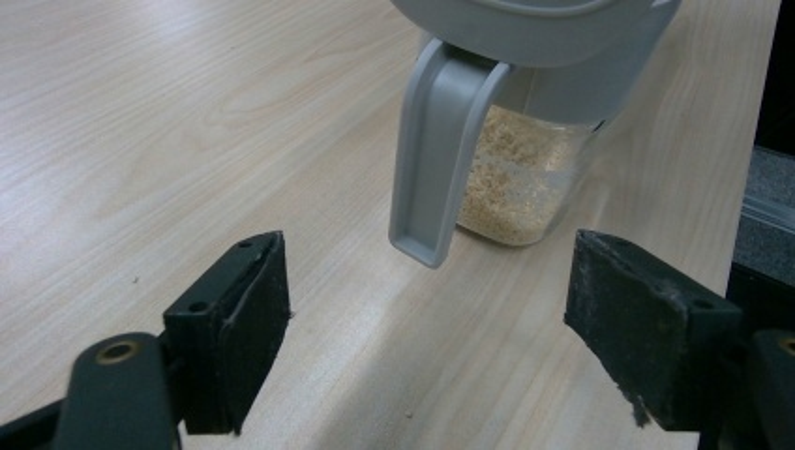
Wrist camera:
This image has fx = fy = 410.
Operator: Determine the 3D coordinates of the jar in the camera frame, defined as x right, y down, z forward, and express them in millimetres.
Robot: 46, -24, 140
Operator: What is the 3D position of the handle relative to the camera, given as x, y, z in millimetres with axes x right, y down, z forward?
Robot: 15, -37, 106
